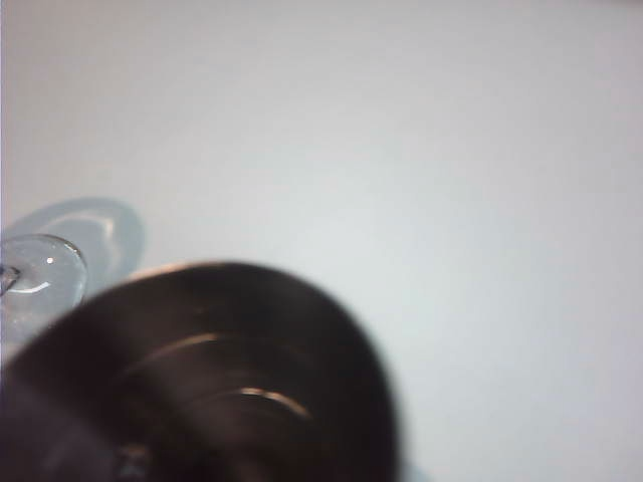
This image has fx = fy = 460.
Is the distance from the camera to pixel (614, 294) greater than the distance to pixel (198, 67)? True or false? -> False.
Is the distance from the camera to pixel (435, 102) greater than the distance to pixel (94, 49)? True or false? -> False.
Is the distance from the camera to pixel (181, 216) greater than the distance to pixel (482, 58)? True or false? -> False.
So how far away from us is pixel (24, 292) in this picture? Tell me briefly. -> The depth of pixel (24, 292) is 0.199 m.
